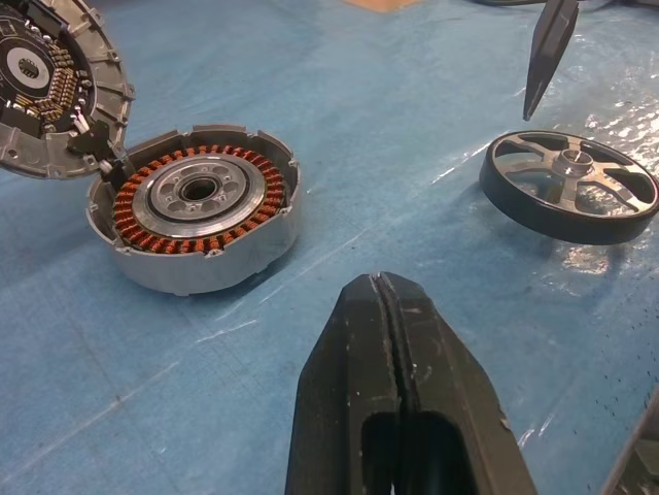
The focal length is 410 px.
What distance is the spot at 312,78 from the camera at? ~32.0 cm
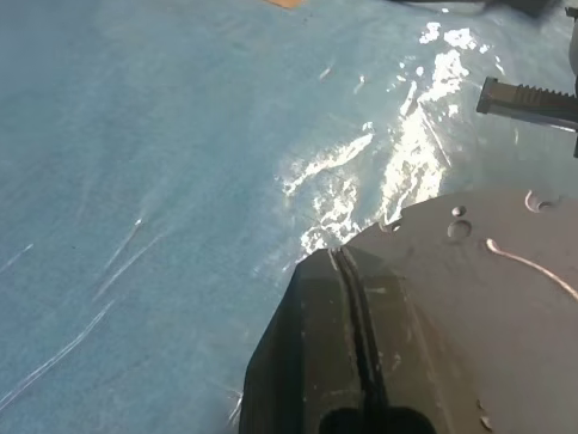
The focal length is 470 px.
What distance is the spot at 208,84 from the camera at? ~26.3 cm
